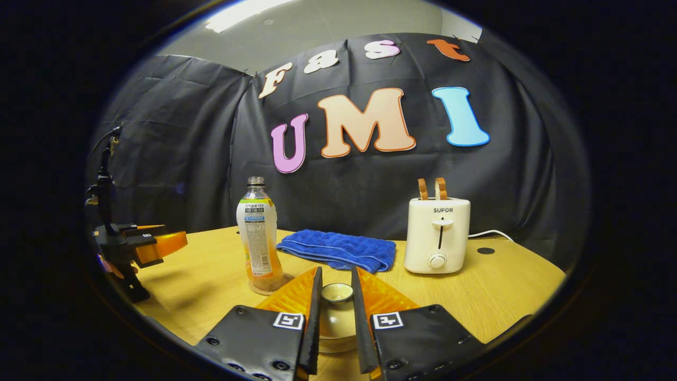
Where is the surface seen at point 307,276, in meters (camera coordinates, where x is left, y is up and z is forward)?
(0.024, -0.075, 0.120)

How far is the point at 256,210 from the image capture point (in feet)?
0.769

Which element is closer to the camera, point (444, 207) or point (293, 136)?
point (444, 207)

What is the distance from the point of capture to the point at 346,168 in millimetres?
683

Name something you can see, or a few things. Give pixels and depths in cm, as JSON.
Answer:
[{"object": "teacup lid", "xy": [336, 292], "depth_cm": 10.7}]

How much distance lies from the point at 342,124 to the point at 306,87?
40.2 cm

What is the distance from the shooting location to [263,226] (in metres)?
0.240

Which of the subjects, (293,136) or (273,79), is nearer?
(293,136)

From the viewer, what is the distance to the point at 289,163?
82.4 centimetres

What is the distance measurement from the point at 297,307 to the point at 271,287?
8.68 inches

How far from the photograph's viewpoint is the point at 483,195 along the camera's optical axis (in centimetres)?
42.3

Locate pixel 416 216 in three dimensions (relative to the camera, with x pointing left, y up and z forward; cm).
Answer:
(-15.3, -4.8, 30.1)

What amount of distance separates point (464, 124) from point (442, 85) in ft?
0.729

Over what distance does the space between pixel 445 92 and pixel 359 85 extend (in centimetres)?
37.6

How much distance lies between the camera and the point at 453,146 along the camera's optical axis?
0.483 metres

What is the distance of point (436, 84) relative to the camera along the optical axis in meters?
0.476

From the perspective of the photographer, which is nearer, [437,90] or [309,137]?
[437,90]

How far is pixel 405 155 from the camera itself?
22.62 inches
